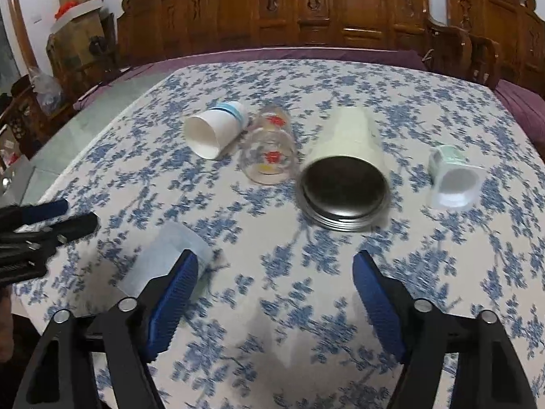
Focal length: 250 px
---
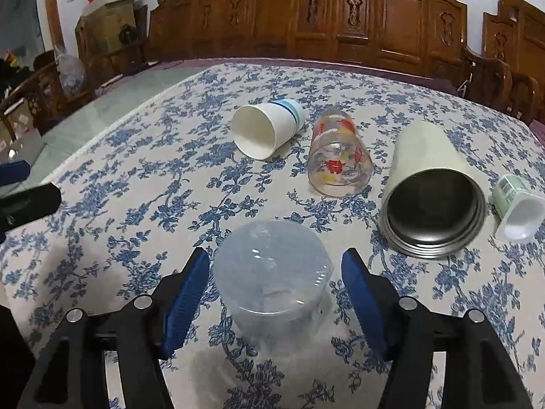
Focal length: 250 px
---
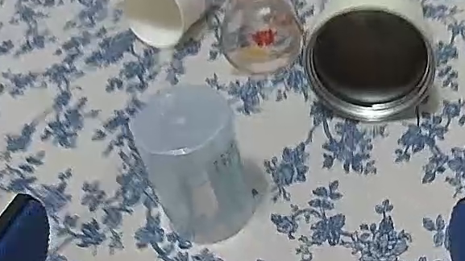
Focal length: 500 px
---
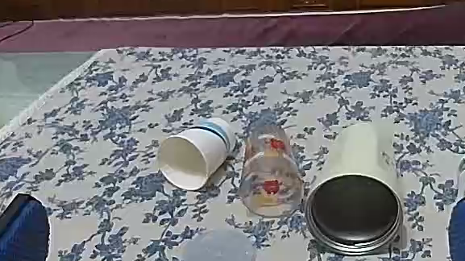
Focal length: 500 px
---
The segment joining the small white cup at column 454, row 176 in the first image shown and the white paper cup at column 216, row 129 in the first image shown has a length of 12 inches.
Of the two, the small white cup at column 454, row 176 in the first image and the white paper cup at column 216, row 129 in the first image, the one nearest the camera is the small white cup.
